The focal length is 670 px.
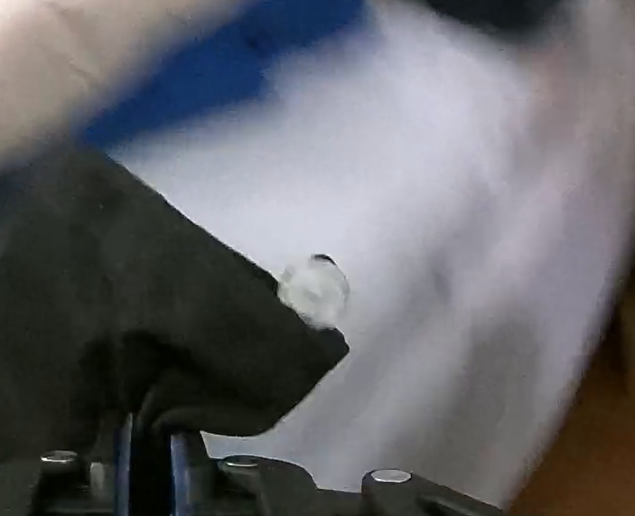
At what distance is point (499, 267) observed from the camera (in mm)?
288

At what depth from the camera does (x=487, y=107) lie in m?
0.33

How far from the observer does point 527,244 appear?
0.998ft

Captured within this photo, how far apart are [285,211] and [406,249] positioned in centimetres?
5.0

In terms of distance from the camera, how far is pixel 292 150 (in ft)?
1.01

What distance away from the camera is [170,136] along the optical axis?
0.32 meters

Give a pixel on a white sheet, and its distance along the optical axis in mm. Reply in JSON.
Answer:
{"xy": [473, 203], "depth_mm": 294}

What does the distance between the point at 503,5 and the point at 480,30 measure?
23 mm

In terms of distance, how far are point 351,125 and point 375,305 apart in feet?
0.36

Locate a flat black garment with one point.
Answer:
[65,311]

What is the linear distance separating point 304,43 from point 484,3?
128mm

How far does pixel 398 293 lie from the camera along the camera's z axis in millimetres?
253

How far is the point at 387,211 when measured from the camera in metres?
0.27

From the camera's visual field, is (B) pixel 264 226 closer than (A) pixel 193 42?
Yes

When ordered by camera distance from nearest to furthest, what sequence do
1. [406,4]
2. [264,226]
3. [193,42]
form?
1. [264,226]
2. [193,42]
3. [406,4]

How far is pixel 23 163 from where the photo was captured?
28.6cm

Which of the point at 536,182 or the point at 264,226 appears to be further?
the point at 536,182

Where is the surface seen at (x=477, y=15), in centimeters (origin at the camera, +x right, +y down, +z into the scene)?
(10.6, -14.8, 40.0)

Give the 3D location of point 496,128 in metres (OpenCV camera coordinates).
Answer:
(0.090, -0.063, 0.326)
